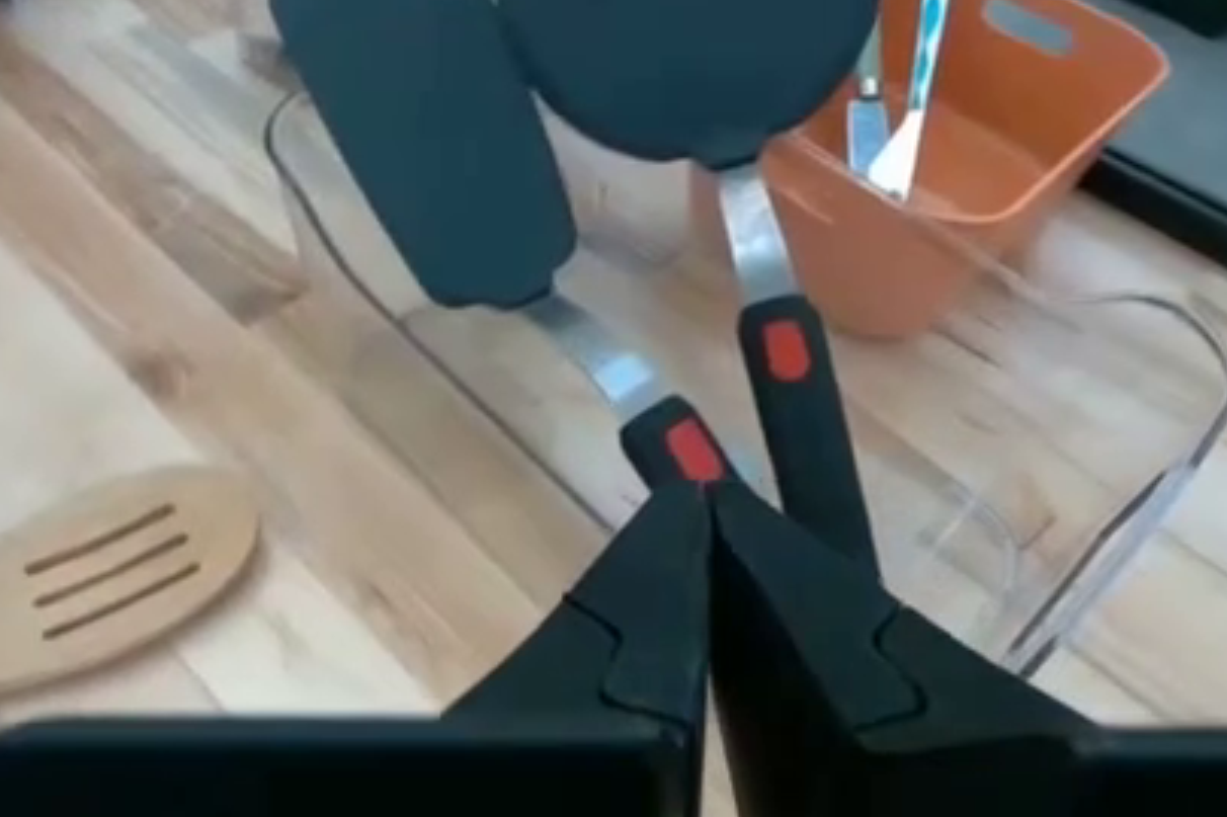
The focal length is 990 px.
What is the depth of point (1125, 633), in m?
0.331
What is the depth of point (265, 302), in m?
0.386
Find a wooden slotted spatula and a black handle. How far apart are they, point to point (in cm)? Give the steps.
Wooden slotted spatula: at (119, 560), depth ≈ 30.2 cm
Black handle: at (782, 332), depth ≈ 31.3 cm
Difference across the image ≈ 21.6 cm
Depth difference = 31.3 − 30.2 = 1.1 cm
Straight-line distance = √(difference across the image² + depth difference²) = √(21.6² + 1.1²) = 21.6 cm
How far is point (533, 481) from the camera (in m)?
0.344
